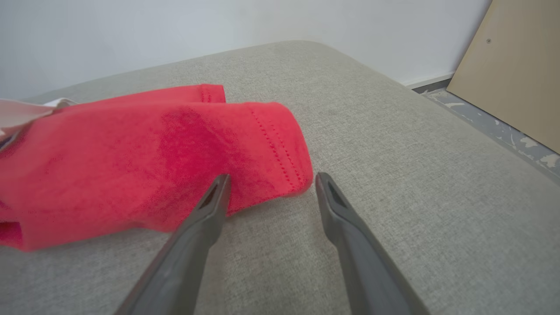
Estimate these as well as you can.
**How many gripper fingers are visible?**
Two fingers

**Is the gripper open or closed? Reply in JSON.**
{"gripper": "open"}

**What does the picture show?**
A piece of red fabric with a stitched hem lies on a grey-beige surface in front of a dark two-fingered gripper, with a pale wall and a tan board behind.

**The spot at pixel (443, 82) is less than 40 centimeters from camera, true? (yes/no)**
no

